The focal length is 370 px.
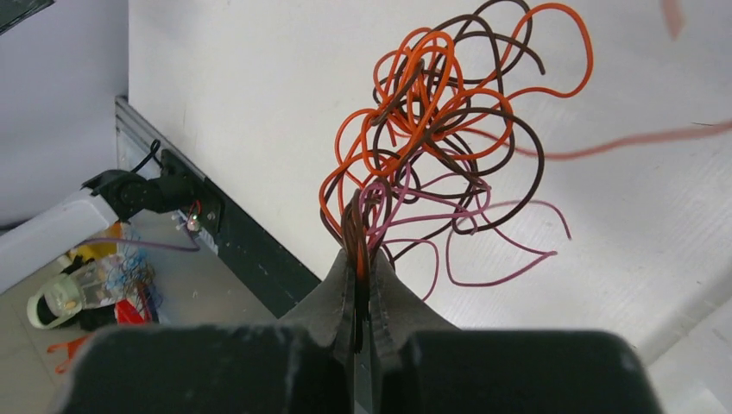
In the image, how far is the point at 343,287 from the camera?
9.9 cm

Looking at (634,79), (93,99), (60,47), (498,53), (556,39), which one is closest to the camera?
(634,79)

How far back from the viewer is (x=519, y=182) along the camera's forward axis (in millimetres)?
322

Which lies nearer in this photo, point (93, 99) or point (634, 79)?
point (634, 79)

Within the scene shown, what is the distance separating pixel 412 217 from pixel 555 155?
15.2 centimetres

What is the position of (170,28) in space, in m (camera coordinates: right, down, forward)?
(-0.311, -0.287, 0.593)

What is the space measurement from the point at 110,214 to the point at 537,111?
1.934 feet

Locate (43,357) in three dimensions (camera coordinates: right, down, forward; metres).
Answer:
(-1.166, 0.547, 1.340)

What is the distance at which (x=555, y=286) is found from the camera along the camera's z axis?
326 mm

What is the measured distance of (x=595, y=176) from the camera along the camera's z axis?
286 millimetres

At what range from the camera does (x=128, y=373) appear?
30 mm

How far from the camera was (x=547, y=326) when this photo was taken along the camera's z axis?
338mm

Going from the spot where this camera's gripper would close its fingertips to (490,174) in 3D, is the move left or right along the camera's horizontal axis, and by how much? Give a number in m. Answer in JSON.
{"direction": "right", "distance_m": 0.115}

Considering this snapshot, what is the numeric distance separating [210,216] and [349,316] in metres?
0.621

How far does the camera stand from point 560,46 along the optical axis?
0.280 meters

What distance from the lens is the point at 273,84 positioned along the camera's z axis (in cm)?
47.9

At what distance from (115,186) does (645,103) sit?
65.3 cm

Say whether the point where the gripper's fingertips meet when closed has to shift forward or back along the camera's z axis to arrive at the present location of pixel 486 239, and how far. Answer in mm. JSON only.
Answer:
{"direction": "forward", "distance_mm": 205}

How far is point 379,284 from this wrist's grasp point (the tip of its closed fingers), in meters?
0.049

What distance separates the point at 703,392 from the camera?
237mm

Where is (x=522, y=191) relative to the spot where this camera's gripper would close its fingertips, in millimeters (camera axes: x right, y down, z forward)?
(139, -32, 173)

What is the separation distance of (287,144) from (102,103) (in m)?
0.563

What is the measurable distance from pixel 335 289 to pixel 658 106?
0.277 metres

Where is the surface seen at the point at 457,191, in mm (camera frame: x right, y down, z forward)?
(91, -15, 361)

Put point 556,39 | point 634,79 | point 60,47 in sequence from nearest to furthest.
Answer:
1. point 634,79
2. point 556,39
3. point 60,47

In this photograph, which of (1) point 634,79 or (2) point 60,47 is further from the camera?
(2) point 60,47

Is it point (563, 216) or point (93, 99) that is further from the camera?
point (93, 99)
